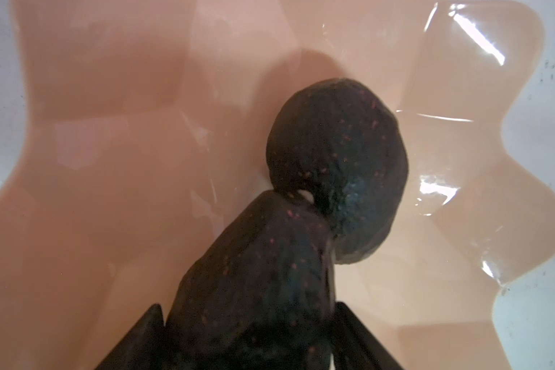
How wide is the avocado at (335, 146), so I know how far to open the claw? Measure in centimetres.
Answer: Approx. 6.8 cm
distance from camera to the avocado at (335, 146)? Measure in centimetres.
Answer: Approx. 9.8 cm
